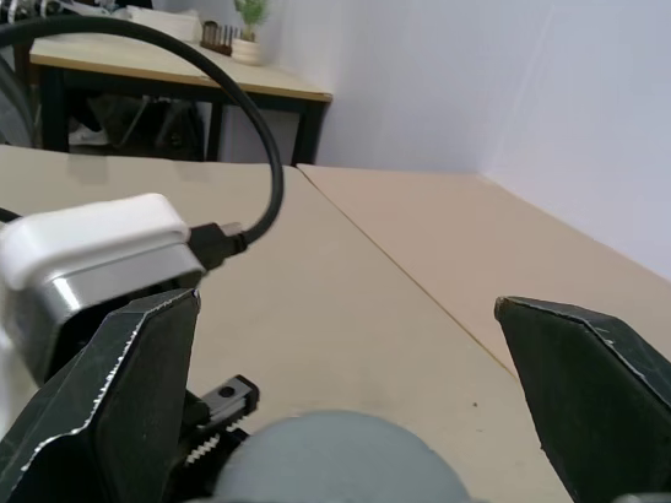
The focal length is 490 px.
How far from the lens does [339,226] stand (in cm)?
57.2

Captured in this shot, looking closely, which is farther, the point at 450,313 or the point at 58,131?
the point at 58,131

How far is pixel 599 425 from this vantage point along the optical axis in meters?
0.073

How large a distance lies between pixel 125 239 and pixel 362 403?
23.7cm

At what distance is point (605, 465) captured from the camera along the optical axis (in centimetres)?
7.3

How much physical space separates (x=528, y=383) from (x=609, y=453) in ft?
0.074

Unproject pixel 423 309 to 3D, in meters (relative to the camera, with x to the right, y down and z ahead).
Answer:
(0.080, 0.053, 0.443)

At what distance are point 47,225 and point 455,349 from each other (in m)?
0.346

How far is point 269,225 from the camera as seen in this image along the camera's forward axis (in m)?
0.182

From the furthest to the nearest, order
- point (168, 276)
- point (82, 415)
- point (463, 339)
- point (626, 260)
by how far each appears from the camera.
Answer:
1. point (626, 260)
2. point (463, 339)
3. point (168, 276)
4. point (82, 415)

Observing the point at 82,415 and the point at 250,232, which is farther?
the point at 250,232

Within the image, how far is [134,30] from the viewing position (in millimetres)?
181

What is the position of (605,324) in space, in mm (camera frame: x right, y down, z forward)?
(42, 11, 76)

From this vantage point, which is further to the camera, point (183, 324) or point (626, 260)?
point (626, 260)

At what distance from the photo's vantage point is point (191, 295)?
102 millimetres

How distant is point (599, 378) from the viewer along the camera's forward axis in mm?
73

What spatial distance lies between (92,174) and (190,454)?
50.0cm

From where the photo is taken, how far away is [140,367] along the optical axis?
0.069 m

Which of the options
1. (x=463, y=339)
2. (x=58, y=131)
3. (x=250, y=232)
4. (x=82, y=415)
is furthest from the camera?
(x=58, y=131)

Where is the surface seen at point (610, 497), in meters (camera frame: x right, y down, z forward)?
(0.040, 0.036, 0.072)

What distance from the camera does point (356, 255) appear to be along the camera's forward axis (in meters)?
0.514

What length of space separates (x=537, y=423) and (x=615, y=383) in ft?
0.081

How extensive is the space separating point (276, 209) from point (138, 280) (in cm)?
8.4
